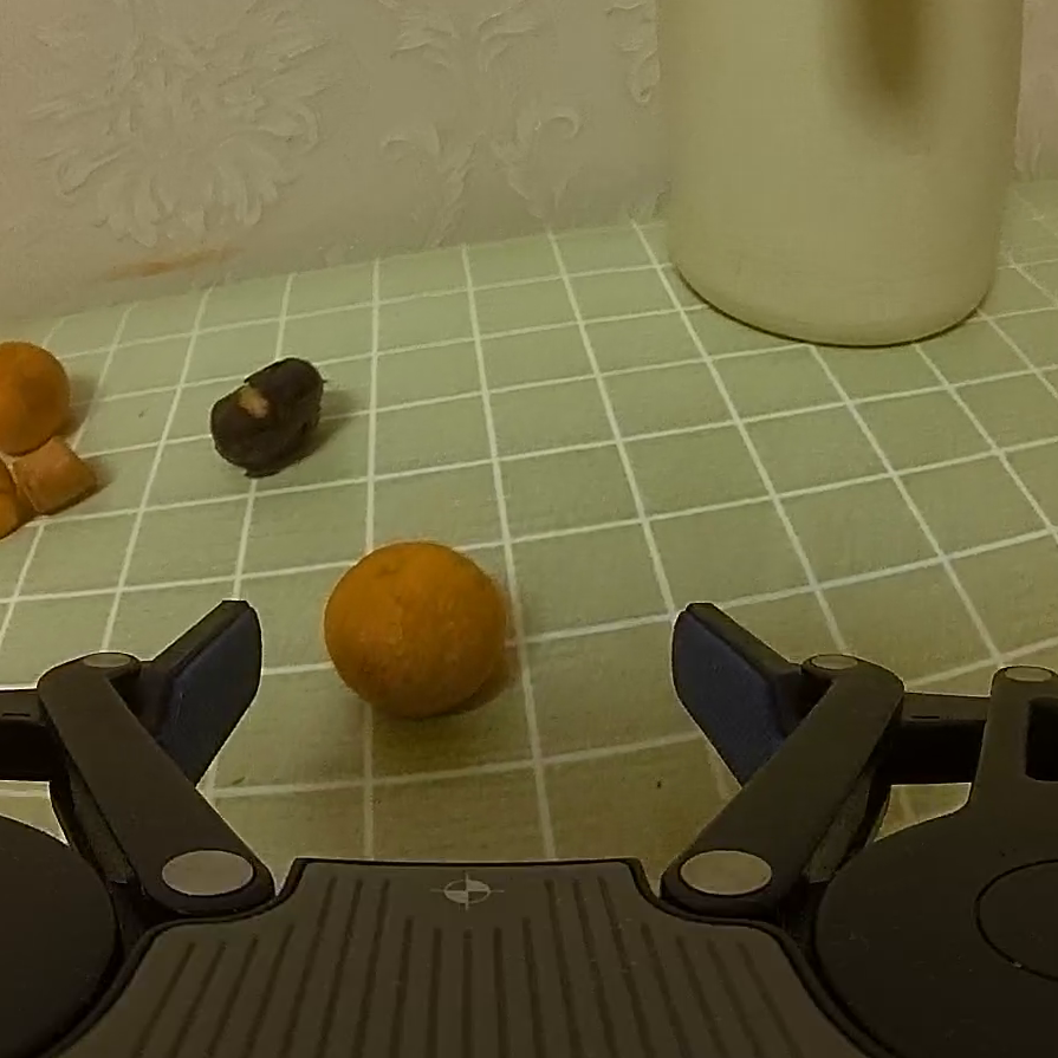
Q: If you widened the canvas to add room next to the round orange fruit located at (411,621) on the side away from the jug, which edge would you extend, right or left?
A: left
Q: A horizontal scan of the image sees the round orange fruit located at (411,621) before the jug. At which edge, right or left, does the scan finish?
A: right
